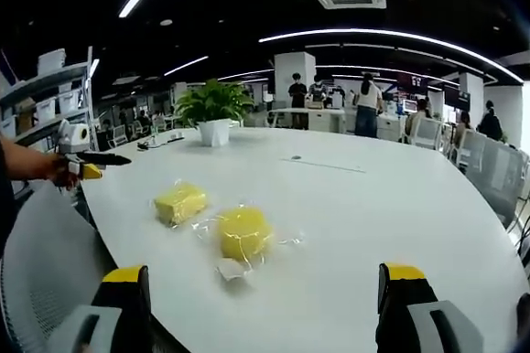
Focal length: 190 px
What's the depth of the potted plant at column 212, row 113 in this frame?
~816 millimetres
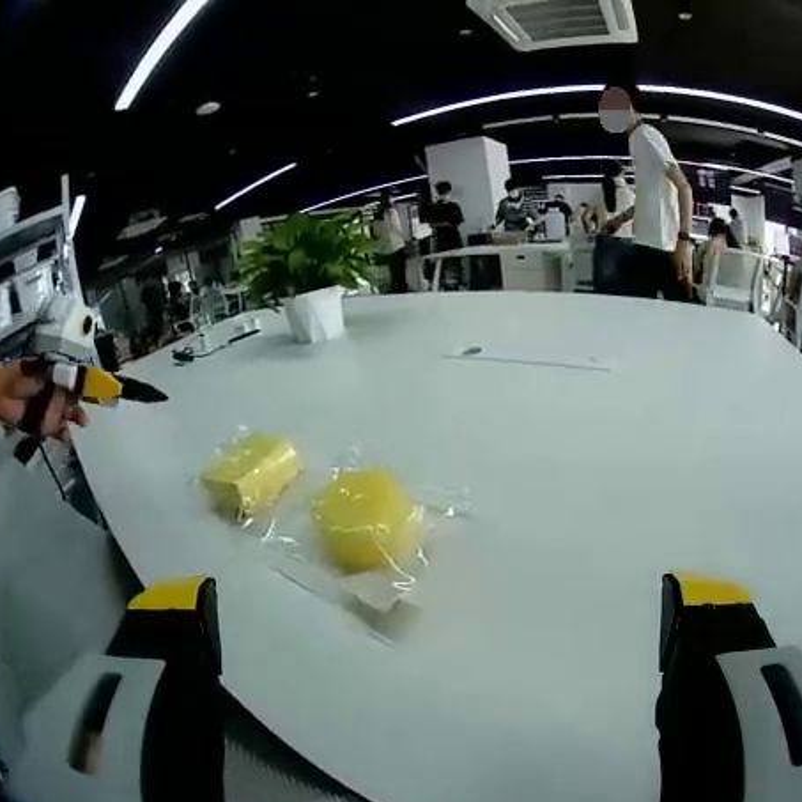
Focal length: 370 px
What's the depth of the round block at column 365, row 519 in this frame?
~258 millimetres
